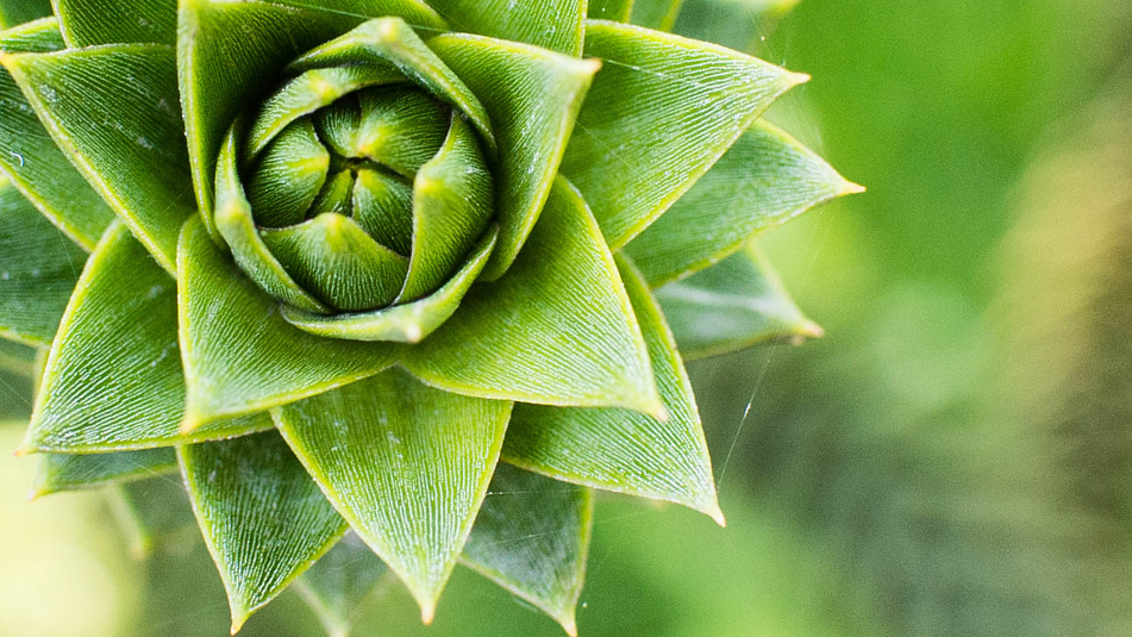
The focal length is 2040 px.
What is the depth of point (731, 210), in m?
0.153
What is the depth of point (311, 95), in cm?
15.1
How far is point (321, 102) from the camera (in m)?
0.151
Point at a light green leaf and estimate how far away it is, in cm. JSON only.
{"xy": [626, 431], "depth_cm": 14.5}
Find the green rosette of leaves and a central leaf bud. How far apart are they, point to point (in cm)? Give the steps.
Green rosette of leaves: pixel (356, 151), depth ≈ 15.5 cm
Central leaf bud: pixel (361, 187), depth ≈ 15.4 cm
Difference across the image ≈ 0.3 cm
Depth difference = 15.5 - 15.4 = 0.1 cm
Straight-line distance = √(difference across the image² + depth difference²) = √(0.3² + 0.1²) = 0.3 cm
